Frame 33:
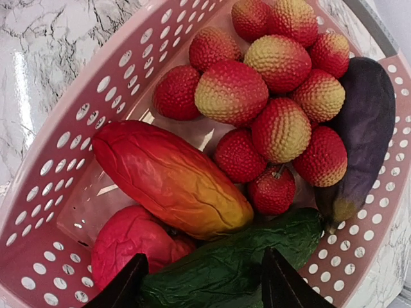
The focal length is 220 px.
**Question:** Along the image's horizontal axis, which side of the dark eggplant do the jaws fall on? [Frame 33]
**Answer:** Left

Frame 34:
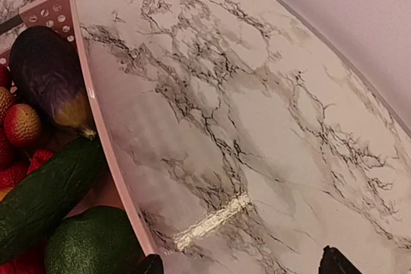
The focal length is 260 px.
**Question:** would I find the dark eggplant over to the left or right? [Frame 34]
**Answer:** Left

